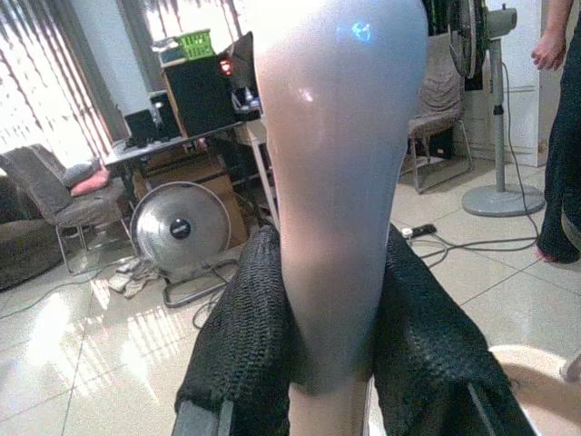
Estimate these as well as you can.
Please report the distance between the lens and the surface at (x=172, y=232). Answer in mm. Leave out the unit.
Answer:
1533
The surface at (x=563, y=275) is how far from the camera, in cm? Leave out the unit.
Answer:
119.2
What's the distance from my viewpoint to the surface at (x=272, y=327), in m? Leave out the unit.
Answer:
0.060
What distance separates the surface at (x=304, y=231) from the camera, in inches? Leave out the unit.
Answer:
2.4
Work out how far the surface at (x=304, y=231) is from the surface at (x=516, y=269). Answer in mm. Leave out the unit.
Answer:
1437
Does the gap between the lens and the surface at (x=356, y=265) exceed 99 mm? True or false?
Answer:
false
